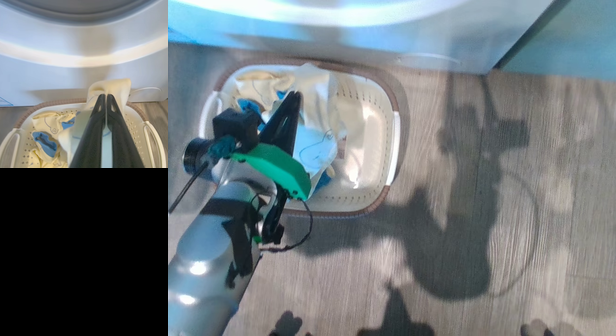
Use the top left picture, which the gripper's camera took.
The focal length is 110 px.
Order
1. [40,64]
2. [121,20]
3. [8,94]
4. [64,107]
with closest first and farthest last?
[121,20]
[40,64]
[64,107]
[8,94]

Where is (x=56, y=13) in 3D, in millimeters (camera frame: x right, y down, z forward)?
(-41, -105, 177)

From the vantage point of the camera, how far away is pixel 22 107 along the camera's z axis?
46.2cm

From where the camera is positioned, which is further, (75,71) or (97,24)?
(75,71)

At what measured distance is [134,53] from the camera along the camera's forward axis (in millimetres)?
210

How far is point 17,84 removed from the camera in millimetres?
338

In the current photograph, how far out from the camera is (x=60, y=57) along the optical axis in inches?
9.62

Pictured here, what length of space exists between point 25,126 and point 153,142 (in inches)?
11.17

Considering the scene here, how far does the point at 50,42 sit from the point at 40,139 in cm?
20.5

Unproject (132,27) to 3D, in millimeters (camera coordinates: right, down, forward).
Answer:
(80, -94, 177)

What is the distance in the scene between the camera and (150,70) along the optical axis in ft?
0.785

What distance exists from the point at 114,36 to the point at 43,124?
0.236 metres

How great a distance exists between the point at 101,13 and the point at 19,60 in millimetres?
184

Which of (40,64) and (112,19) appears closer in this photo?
(112,19)

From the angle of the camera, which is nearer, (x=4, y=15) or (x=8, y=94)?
(x=4, y=15)

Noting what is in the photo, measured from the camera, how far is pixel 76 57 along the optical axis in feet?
0.800

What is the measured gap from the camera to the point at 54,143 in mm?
268

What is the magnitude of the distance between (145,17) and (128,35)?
0.039 metres

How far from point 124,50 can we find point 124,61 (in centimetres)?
2.3

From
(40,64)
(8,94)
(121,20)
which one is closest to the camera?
(121,20)

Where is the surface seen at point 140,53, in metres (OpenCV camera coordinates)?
(0.108, -0.060, 0.206)

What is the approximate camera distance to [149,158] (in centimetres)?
21.8

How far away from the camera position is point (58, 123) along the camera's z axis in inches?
10.87
